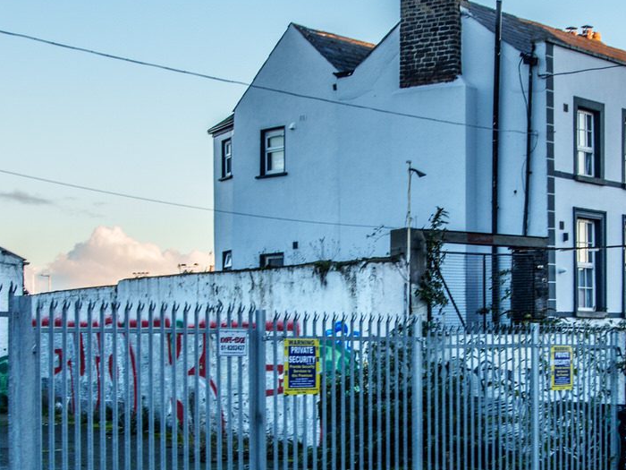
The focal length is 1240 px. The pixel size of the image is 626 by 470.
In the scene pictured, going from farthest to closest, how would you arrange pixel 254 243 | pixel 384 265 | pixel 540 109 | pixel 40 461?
pixel 254 243, pixel 540 109, pixel 384 265, pixel 40 461

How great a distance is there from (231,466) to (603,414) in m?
8.30

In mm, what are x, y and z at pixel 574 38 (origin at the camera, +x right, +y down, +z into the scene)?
(7872, -5902, 37567)

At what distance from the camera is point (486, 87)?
30.6m

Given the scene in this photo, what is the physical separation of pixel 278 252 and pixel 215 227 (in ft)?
14.6

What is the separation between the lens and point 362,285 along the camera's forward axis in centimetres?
2377

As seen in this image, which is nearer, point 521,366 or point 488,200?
point 521,366

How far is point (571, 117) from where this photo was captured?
101 feet

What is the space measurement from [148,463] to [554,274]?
18385mm

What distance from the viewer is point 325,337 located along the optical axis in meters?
14.8

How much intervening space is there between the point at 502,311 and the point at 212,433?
50.3 ft

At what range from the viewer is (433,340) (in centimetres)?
1632

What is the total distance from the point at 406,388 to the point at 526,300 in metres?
13.0

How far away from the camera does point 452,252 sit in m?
25.0

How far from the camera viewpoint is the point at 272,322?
1457 cm

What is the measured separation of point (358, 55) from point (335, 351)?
21.8 metres

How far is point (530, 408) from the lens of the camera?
707 inches

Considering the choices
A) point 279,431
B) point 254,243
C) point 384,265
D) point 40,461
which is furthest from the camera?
point 254,243

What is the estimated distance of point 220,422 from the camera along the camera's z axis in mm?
13575

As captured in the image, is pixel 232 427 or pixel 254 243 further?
pixel 254 243

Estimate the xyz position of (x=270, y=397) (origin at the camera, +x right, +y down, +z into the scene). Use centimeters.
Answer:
(-60, 229, 1751)

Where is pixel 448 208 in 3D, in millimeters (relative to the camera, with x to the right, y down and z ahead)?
(3315, -652, 30378)

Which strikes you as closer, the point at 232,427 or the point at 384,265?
the point at 232,427
